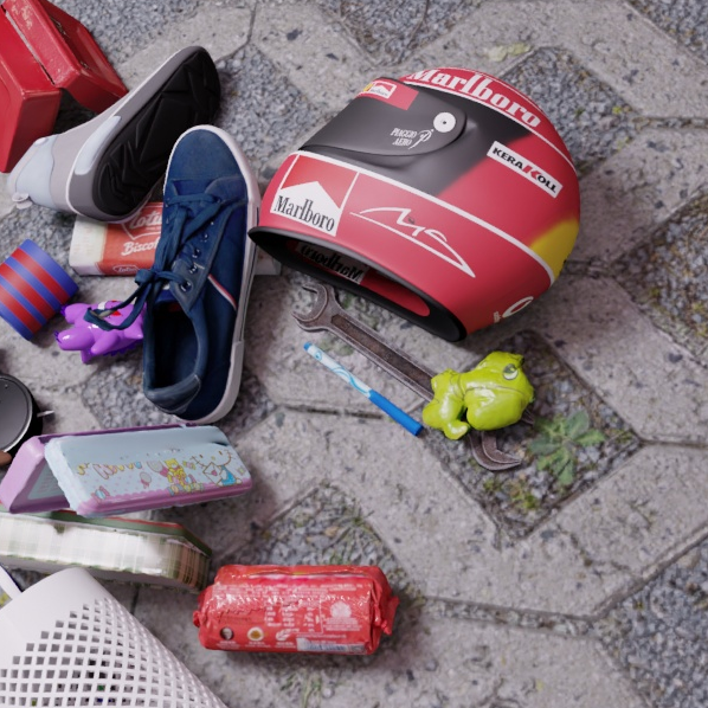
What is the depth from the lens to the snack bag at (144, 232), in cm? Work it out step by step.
Edges: (68, 264), (276, 262)
Real span across the view ≈ 21.6 cm
Apparent span = √((276 - 68)² + (264 - 262)²) = 208 px
Focal length ≈ 1090 px
Depth = focal length × real span / apparent span = 1090 × 21.6 / 208 = 113.2 cm
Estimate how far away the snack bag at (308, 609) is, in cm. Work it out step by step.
Edges: (196, 607), (396, 610)
Real span across the view ≈ 16.8 cm
Apparent span = √((396 - 196)² + (610 - 607)²) = 200 px
Depth = focal length × real span / apparent span = 1090 × 16.8 / 200 = 91.6 cm
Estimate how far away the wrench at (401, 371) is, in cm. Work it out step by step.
Edges: (295, 282), (512, 469)
Real span across the view ≈ 26.9 cm
Apparent span = √((512 - 295)² + (469 - 282)²) = 286 px
Depth = focal length × real span / apparent span = 1090 × 26.9 / 286 = 102.5 cm
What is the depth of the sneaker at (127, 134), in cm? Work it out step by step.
Edges: (13, 200), (218, 71)
Real span across the view ≈ 26.0 cm
Apparent span = √((218 - 13)² + (200 - 71)²) = 242 px
Depth = focal length × real span / apparent span = 1090 × 26.0 / 242 = 117.1 cm
